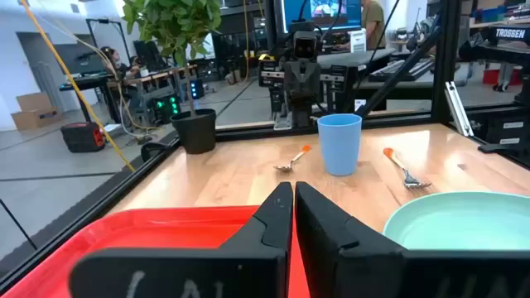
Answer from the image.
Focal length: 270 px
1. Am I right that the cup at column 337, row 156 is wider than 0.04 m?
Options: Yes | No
Yes
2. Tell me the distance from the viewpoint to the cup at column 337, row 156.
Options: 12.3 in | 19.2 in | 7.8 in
19.2 in
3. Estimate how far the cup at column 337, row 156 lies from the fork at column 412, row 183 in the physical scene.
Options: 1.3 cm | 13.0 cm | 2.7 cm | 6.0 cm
13.0 cm
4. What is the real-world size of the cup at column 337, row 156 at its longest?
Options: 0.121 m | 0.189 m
0.121 m
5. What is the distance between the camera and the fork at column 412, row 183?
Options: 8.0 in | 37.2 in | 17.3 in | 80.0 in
17.3 in
